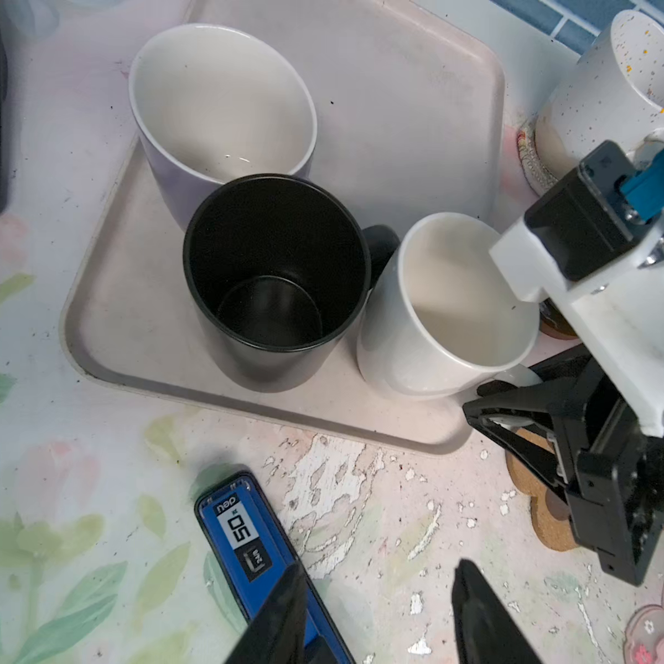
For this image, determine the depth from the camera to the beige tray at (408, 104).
33.9 centimetres.
